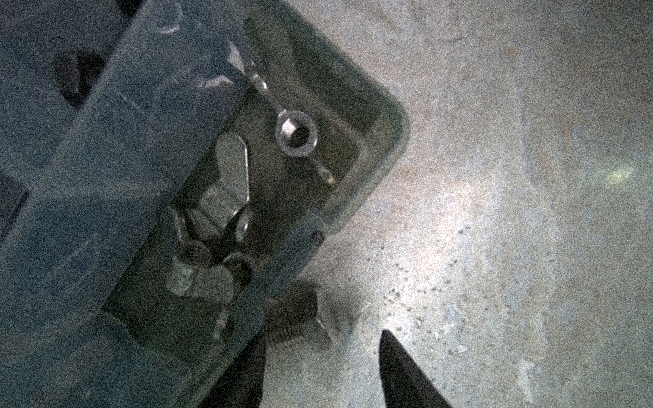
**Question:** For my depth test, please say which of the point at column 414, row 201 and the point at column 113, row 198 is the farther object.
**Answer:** the point at column 414, row 201

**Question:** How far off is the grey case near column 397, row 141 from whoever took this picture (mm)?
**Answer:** 60 millimeters

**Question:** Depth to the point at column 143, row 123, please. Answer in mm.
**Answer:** 71 millimeters

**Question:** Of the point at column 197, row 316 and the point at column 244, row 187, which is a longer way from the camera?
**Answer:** the point at column 197, row 316

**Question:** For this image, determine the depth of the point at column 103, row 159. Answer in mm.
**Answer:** 68 millimeters

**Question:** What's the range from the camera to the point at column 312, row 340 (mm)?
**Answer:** 99 millimeters

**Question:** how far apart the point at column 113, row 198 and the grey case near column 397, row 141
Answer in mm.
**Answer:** 96 millimeters

